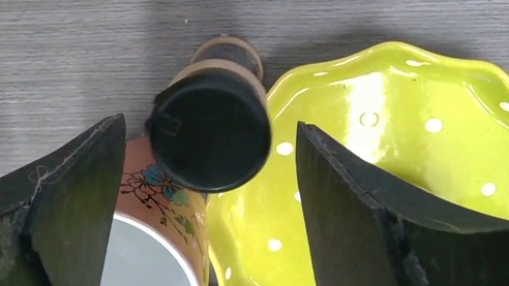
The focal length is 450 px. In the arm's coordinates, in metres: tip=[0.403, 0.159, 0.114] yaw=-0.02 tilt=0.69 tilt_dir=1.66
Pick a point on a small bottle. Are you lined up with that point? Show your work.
Small bottle: at (207, 126)
Spot straight below the gripper: (208, 131)
Offset right in the image ≈ 0.000 m
Offset up in the image ≈ 0.003 m
Image right, in the arm's axes = (cos(yaw), sin(yaw)) = (cos(-0.02), sin(-0.02)) = (1.000, -0.020)
Image up, in the arm's axes = (-sin(yaw), cos(yaw)) = (0.020, 1.000)
Move = offset right · image right + offset up · image up = 0.000 · (1.000, -0.020) + 0.003 · (0.020, 1.000) = (0.000, 0.003) m
Target = tip + move = (0.403, 0.159) + (0.000, 0.003) = (0.403, 0.162) m
Distance to move = √(0.000² + 0.003²) = 0.003 m
Lined up (within 0.02 m)? 0.003 < 0.02, so yes
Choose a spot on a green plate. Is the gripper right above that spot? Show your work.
Green plate: at (432, 115)
Spot straight below the gripper: (208, 131)
Offset right in the image ≈ 0.109 m
Offset up in the image ≈ -0.017 m, after correcting for the viewing angle (in raw pixels, the point is above the landing spot)
Image right, in the arm's axes = (cos(yaw), sin(yaw)) = (cos(-0.02), sin(-0.02)) = (1.000, -0.020)
Image up, in the arm's axes = (-sin(yaw), cos(yaw)) = (0.020, 1.000)
Move = offset right · image right + offset up · image up = 0.109 · (1.000, -0.020) + (-0.017) · (0.020, 1.000) = (0.109, -0.019) m
Target = tip + move = (0.403, 0.159) + (0.109, -0.019) = (0.512, 0.140) m
Distance to move = √(0.109² + (-0.019)²) = 0.111 m
Lined up (within 0.02 m)? 0.111 ≥ 0.02, so no
